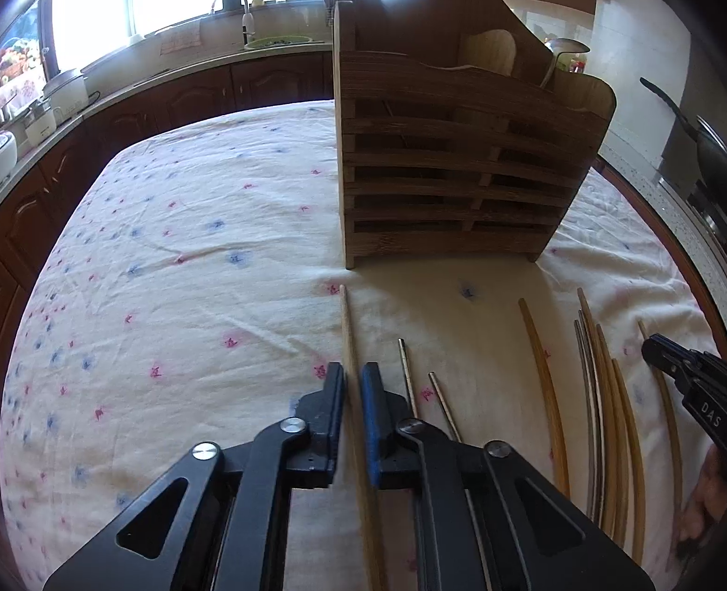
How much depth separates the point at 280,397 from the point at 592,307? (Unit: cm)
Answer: The gap is 4.3 cm.
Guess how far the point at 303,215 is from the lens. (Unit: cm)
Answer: It's about 18.9 cm away.
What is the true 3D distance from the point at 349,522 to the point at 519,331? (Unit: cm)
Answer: Around 12.9 cm.
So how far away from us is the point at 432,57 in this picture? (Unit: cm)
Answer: Roughly 11.2 cm from the viewpoint.
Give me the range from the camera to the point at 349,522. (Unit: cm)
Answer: Somewhere near 8.7 cm.
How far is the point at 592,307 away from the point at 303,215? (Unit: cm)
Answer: Approximately 21.8 cm.
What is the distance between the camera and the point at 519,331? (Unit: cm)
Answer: Somewhere near 14.5 cm.
